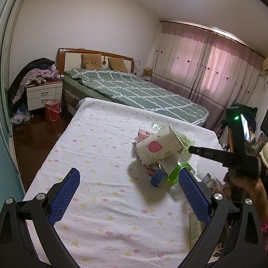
### How far is the pink carton at <144, 134> beyond the small white bottle at <213, 182> as seen from the camera?
approx. 9.2 centimetres

### Find the depth of pixel <199, 93>.
approx. 277.8 centimetres

### What distance separates pixel <216, 113> from the camera?
approx. 252.6 centimetres

### Camera distance of pixel <120, 126>?
approx. 40.7 centimetres

### If you measured straight from pixel <210, 54> to the pink carton at <144, 134> with a ruler, what would you get?
approx. 334.2 centimetres

### Identify the one closer to the camera: pixel <210, 54> or pixel <175, 120>.
pixel <175, 120>

### Looking at this photo, what's the depth of pixel <104, 195>?
approx. 20.0 centimetres

### Judge whether pixel <229, 100> lies more than 96 centimetres away from the camera. (Y/N)
Y

